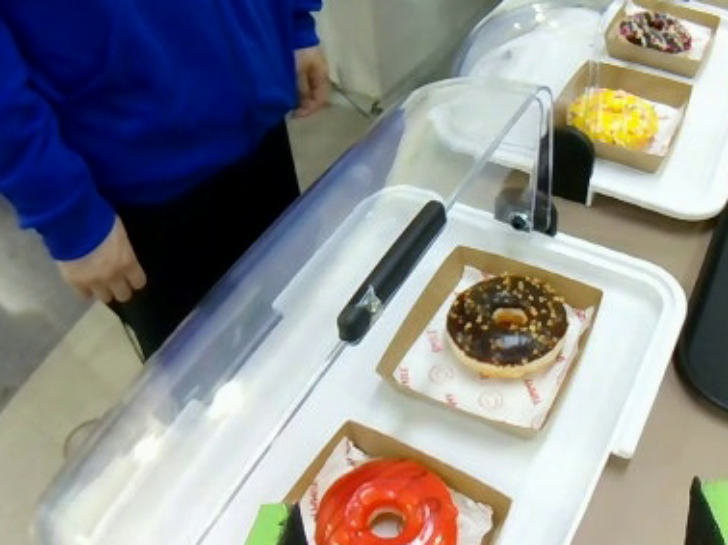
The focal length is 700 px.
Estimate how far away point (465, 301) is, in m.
0.54
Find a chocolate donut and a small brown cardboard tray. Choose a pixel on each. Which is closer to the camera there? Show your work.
Chocolate donut: pixel (509, 318), depth ≈ 53.6 cm
Small brown cardboard tray: pixel (376, 443), depth ≈ 46.8 cm
Compare the depths: 46.8 < 53.6
Answer: small brown cardboard tray
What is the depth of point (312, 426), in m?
0.51
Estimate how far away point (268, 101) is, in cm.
80.0
